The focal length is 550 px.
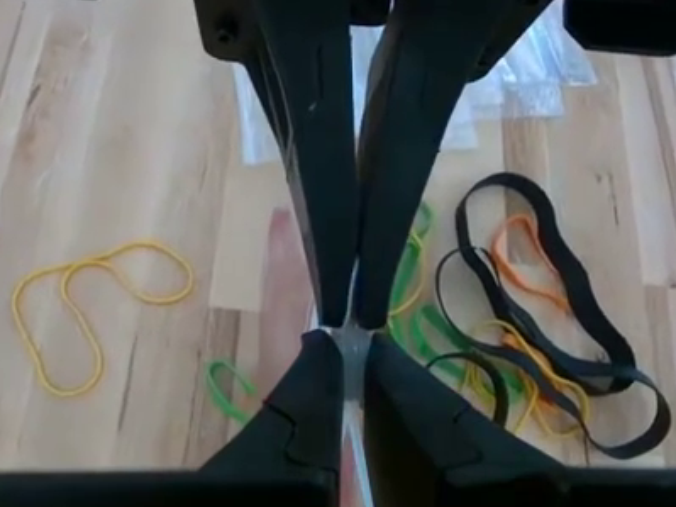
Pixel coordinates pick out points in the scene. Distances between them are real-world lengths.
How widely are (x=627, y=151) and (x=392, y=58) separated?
34.4cm

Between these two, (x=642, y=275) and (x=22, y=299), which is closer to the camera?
(x=22, y=299)

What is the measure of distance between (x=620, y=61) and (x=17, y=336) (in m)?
0.44

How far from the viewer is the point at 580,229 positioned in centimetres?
36.1

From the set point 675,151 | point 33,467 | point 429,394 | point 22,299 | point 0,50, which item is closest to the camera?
point 429,394

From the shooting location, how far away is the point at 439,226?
34.6cm

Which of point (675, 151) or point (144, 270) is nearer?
point (144, 270)

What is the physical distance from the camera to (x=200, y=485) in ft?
0.11

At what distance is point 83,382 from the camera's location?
0.931ft

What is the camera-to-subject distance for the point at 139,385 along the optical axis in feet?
0.94

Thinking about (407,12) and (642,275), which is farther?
(642,275)

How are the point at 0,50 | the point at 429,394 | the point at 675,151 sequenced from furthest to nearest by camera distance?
1. the point at 675,151
2. the point at 0,50
3. the point at 429,394

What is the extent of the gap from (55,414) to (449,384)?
0.21 metres

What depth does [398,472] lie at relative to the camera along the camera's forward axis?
0.07 m

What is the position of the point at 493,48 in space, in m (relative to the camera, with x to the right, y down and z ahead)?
(0.035, -0.046, 0.127)

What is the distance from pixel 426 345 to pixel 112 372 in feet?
0.57

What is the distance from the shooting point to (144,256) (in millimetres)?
312

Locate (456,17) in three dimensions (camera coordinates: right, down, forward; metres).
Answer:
(0.020, -0.041, 0.099)

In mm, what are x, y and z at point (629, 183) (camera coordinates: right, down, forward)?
(193, -46, 378)

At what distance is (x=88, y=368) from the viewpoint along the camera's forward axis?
28.6cm

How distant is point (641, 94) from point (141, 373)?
0.39 meters

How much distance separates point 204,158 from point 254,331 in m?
0.11

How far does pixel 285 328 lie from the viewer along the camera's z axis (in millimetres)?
310
